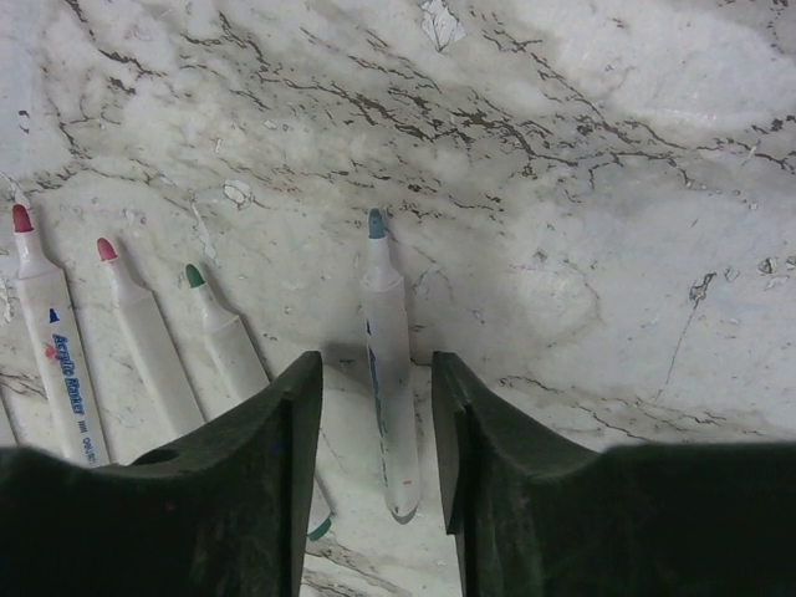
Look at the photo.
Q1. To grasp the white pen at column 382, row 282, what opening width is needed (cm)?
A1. 1.2 centimetres

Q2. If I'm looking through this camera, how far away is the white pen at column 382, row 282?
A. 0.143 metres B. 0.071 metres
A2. A

